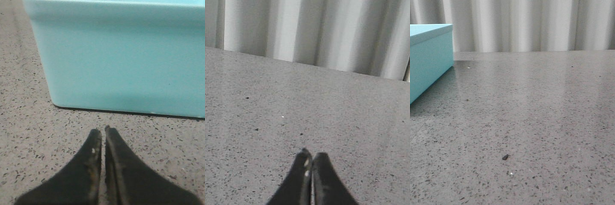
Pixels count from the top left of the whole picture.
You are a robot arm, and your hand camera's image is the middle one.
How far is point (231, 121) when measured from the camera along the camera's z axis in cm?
40.0

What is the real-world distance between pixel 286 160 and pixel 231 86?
0.685ft

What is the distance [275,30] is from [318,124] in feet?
1.045

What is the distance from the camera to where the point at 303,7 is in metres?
0.617

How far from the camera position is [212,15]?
675 millimetres

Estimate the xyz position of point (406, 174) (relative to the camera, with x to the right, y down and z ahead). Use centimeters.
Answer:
(11.8, 8.5, 35.1)

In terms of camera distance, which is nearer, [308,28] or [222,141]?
[222,141]

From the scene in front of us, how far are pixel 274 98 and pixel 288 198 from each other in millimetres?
405

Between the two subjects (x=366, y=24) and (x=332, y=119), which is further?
(x=366, y=24)

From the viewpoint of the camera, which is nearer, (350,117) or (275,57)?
(350,117)

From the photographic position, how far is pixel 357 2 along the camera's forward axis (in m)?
0.602

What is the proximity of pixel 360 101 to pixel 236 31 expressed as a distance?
32.8 centimetres

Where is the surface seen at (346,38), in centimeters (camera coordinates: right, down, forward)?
(8.6, -14.2, 63.9)

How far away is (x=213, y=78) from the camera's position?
51.3cm

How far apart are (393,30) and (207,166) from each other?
47.3cm

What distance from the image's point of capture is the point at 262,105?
0.454 metres

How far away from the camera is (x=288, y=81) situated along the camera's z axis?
21.69 inches

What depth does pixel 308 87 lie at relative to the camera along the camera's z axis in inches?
21.22

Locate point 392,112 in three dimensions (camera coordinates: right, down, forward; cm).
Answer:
(14.5, 1.7, 49.8)

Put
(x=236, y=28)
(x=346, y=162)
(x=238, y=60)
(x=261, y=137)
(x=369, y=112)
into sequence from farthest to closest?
(x=236, y=28), (x=238, y=60), (x=369, y=112), (x=261, y=137), (x=346, y=162)

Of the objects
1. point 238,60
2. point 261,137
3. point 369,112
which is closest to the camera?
point 261,137

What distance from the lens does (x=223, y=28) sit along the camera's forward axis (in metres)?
0.663

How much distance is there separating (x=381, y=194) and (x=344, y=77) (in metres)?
0.335
